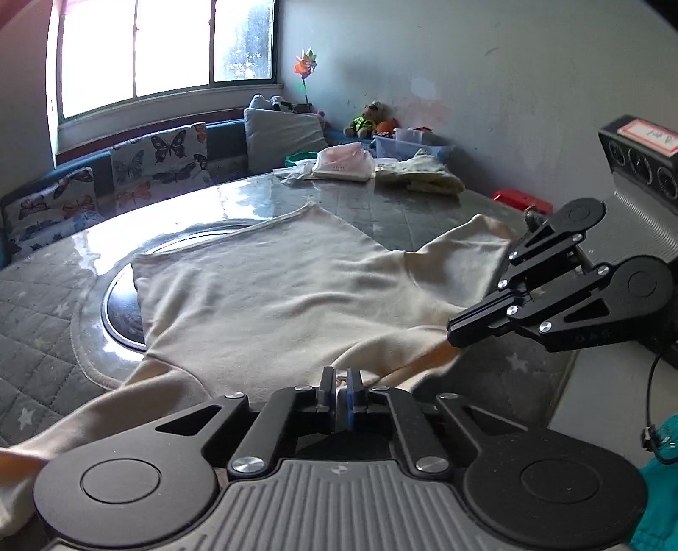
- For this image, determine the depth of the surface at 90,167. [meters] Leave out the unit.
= 1.30
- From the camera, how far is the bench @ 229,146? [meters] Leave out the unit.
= 1.89
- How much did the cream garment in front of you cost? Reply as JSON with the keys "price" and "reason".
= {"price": null, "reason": "I can't tell what the garment cost from a photo."}
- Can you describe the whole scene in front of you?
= A cream-coloured garment is spread out on a table with a grey quilted-looking cover, and black grippers are visible in front and at the right. Behind the table there is a blue seat with butterfly-patterned cushions beneath a bright window. Various small items, including a teddy bear and a plastic container, are gathered near the far wall.
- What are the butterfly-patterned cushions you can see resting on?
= The butterfly-patterned cushions are on the blue seat under the window.
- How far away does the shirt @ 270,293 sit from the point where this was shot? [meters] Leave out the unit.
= 0.31
